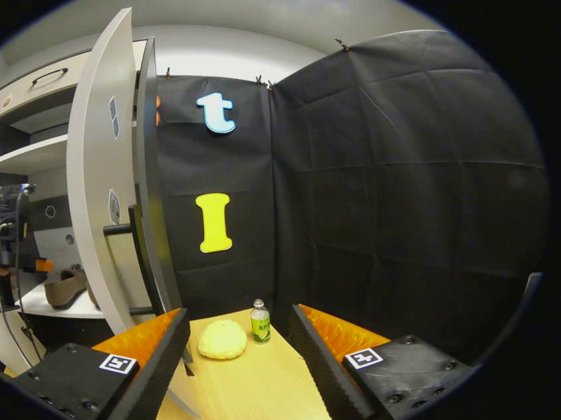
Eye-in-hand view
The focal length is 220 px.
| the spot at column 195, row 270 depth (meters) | 1.00 |
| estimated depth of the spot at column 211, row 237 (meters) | 1.04 |
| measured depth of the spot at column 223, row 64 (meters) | 1.05 |
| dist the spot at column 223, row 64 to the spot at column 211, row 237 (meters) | 1.24 |
